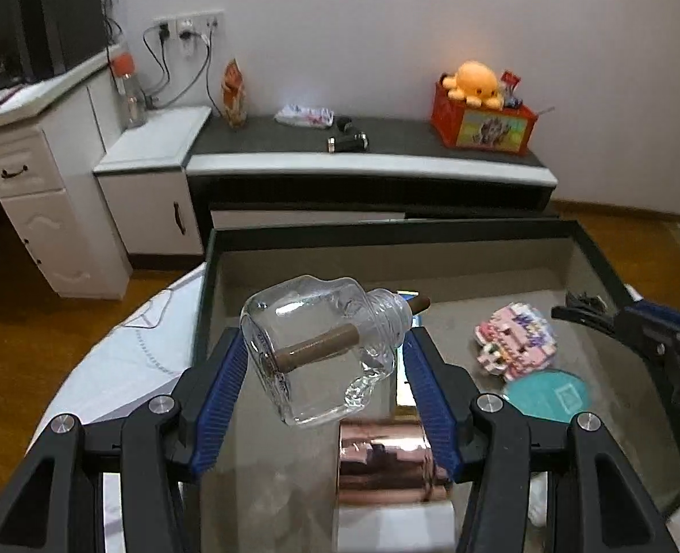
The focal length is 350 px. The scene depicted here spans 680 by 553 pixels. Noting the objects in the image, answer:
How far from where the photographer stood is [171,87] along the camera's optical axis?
39.73 inches

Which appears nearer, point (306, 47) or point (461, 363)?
point (461, 363)

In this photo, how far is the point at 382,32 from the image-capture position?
0.959m

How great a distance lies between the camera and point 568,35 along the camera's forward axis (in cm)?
92.6

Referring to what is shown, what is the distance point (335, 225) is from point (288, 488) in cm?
15.4

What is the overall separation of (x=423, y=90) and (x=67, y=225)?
125.5 cm

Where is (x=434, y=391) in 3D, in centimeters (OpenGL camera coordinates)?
(2.4, -2.9, -8.4)

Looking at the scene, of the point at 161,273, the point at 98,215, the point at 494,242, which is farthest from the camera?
the point at 161,273

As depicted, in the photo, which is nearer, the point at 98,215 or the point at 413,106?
the point at 98,215

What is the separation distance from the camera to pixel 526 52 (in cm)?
100.0

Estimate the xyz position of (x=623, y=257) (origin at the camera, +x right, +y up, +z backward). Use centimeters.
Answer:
(146.6, 5.6, -138.8)

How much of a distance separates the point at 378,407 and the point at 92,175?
1045mm

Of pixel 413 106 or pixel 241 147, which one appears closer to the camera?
pixel 241 147

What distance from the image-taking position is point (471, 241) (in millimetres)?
238

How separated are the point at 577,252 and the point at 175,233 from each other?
1080 mm

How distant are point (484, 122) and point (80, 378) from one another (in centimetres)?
118.2

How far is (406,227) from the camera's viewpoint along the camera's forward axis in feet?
0.733

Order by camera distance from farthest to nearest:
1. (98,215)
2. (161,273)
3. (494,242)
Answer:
(161,273) → (98,215) → (494,242)

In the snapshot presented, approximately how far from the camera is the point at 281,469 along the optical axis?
0.167 metres

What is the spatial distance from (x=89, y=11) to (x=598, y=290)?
4.313ft

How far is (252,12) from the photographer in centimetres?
86.7

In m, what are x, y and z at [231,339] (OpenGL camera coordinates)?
(-0.034, -0.020, -0.108)

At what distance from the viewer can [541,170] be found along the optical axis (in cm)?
104.1
